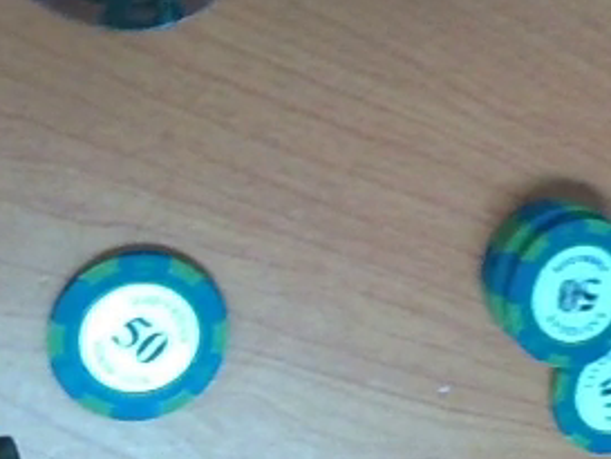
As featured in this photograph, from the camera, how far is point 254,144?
0.677 ft

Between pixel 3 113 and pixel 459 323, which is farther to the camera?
pixel 459 323

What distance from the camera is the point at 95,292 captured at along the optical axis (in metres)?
0.20

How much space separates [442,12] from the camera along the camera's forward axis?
209 mm

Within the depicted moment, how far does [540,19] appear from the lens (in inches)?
8.46

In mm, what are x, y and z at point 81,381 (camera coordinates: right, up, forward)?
(-50, -34, 207)

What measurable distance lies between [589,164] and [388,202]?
0.188 ft

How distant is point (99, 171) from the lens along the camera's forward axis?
20.0 centimetres

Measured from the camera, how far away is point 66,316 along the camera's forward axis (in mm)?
203

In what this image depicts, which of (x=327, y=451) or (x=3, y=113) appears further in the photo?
(x=327, y=451)

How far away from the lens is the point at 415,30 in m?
0.21

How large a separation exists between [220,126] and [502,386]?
0.10 meters

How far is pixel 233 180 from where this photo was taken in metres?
0.21

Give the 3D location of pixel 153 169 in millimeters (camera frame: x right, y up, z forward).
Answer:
(-34, 14, 203)

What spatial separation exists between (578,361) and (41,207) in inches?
5.37

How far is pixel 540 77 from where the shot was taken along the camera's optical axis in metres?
0.22

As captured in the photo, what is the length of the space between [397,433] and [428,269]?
1.74 inches

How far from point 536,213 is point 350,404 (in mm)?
68

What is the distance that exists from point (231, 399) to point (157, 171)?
2.31 inches

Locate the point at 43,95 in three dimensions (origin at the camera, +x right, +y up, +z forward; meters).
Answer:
(-0.055, 0.029, 0.194)
